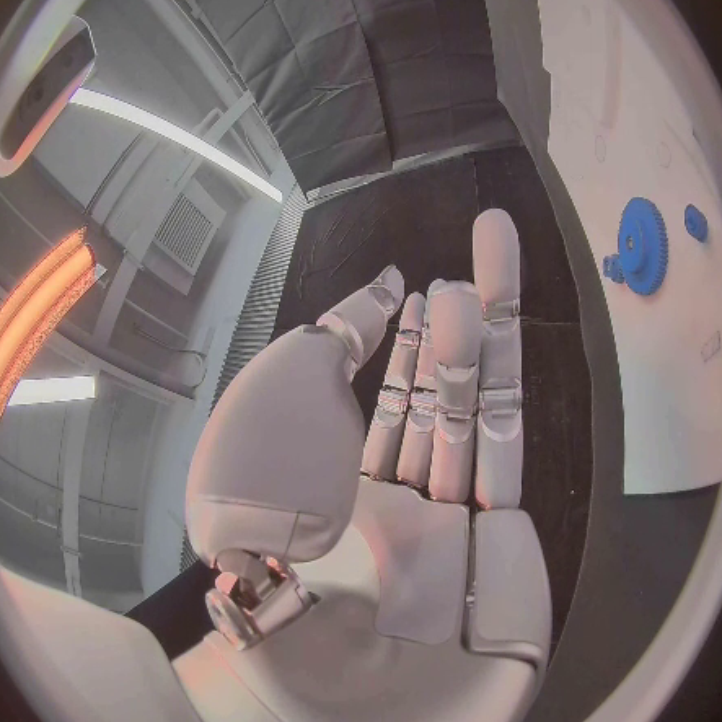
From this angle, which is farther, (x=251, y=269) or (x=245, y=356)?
(x=251, y=269)

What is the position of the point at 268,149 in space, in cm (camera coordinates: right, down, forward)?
(-109.7, -202.9, 202.0)

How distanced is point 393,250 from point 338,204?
0.56 meters

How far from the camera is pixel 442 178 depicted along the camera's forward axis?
3.004ft

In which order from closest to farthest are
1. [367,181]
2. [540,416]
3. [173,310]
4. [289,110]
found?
[540,416] → [289,110] → [367,181] → [173,310]

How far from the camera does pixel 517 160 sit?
74.2 centimetres

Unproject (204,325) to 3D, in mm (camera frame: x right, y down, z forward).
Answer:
(-1261, -225, 1501)

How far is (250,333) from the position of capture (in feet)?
3.97

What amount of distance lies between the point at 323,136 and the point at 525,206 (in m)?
1.07

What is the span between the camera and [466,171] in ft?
2.82

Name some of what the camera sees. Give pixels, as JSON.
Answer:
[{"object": "blue gear", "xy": [641, 245]}]

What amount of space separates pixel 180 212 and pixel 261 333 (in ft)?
4.33

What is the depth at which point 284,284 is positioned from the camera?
1.19 meters

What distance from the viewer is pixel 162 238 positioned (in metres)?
1.22

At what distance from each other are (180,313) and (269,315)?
3.515 feet

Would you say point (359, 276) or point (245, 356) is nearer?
point (359, 276)

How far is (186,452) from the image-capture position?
1.16 m

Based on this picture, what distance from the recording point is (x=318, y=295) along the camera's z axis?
1.03 meters
